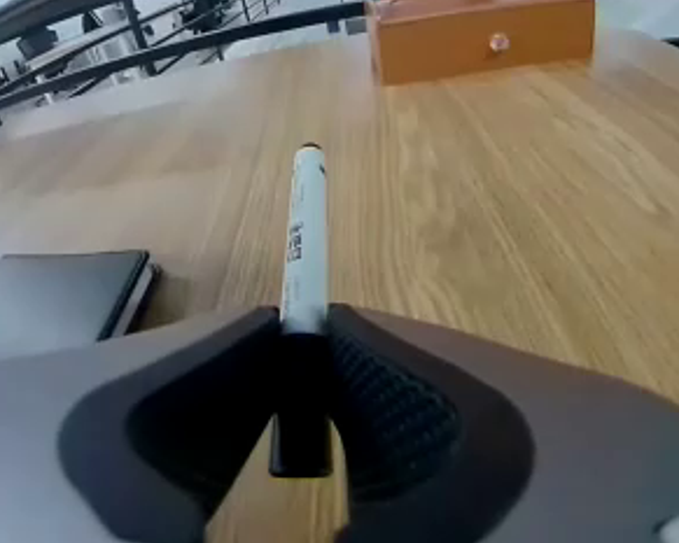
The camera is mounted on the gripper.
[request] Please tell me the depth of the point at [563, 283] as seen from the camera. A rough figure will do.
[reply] about 0.16 m
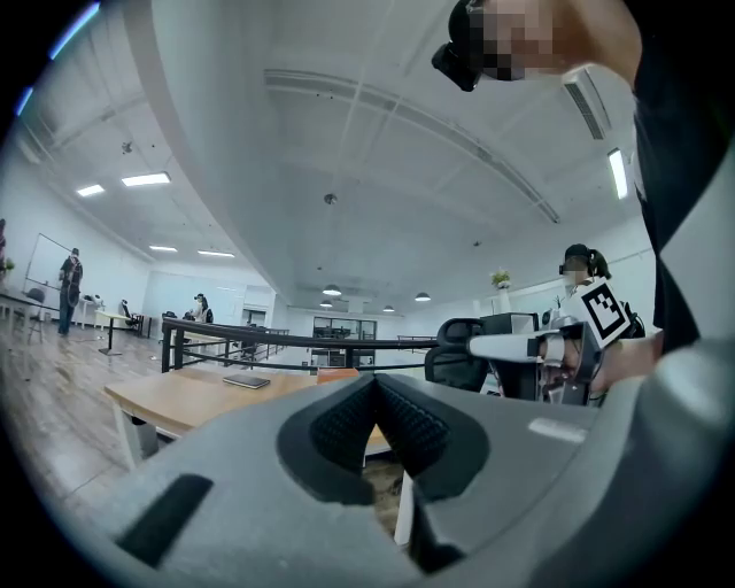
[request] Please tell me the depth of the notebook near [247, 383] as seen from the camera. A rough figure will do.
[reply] about 0.76 m
